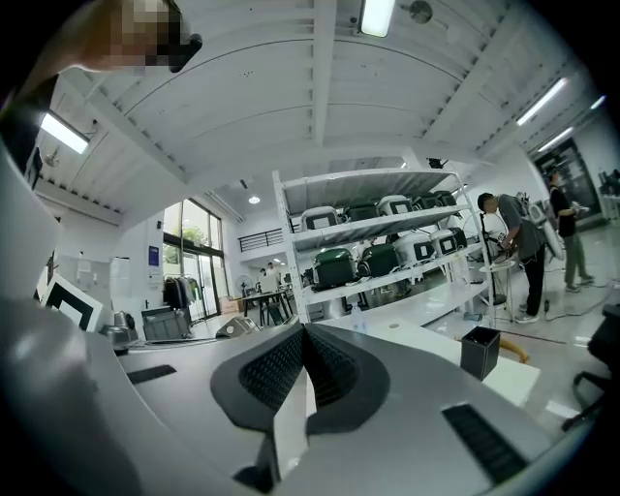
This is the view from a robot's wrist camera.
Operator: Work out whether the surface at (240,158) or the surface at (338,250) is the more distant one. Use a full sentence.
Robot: Comparing the surface at (240,158) with the surface at (338,250), the object at greater depth is the surface at (240,158).
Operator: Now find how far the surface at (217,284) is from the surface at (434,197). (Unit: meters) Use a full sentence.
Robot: The Euclidean distance from the surface at (434,197) to the surface at (217,284) measures 6.08 m.
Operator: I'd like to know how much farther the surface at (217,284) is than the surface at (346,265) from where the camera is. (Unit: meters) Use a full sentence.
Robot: Seen from the camera, the surface at (217,284) lies further off than the surface at (346,265) by about 3.76 m.
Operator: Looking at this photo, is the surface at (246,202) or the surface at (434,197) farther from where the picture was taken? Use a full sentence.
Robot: Of the two, the surface at (246,202) and the surface at (434,197), the farther is the surface at (246,202).
